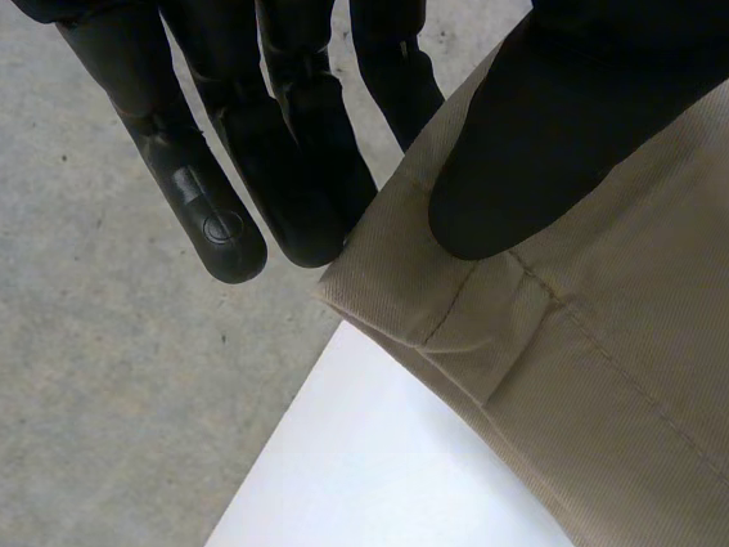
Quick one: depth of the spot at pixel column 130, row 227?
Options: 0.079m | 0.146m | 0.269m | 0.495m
0.495m
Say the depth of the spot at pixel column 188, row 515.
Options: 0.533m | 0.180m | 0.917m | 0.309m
0.533m
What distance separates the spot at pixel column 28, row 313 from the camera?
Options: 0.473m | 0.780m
0.473m
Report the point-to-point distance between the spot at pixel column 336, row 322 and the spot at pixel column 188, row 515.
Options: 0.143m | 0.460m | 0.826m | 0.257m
0.257m
